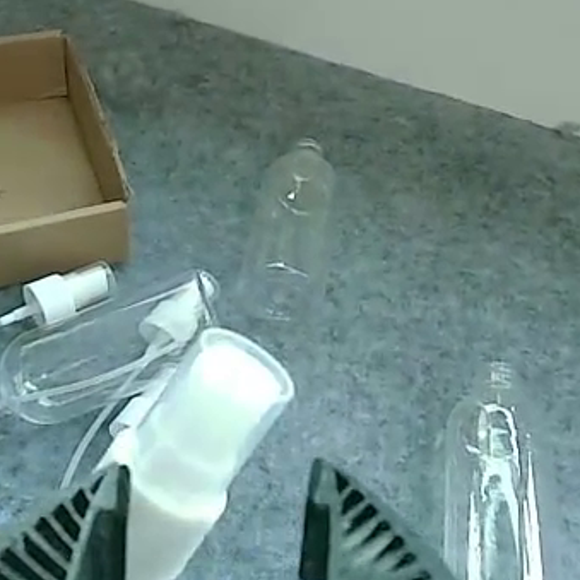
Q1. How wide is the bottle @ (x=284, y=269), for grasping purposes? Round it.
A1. Roughly 4cm.

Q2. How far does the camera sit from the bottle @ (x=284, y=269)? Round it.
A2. Roughly 40cm.

